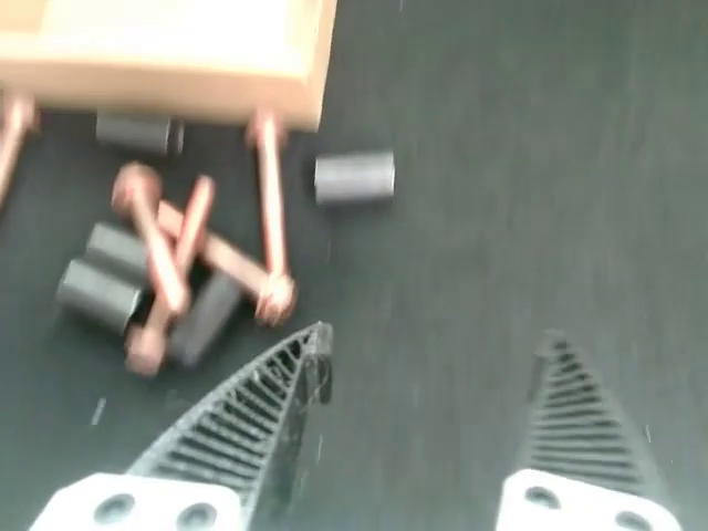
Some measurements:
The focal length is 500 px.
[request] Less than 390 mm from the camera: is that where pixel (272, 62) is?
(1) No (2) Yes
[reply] 2
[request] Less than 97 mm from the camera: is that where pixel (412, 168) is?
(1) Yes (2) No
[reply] 2
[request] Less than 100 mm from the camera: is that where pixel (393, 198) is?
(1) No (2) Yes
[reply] 1
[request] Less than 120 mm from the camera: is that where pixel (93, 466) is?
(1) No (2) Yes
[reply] 1
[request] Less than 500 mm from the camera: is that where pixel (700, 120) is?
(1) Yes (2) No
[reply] 1
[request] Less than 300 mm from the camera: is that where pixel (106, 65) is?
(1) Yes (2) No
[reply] 1
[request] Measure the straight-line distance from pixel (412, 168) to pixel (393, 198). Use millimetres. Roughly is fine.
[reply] 17 mm
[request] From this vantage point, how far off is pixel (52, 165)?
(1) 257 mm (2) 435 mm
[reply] 1
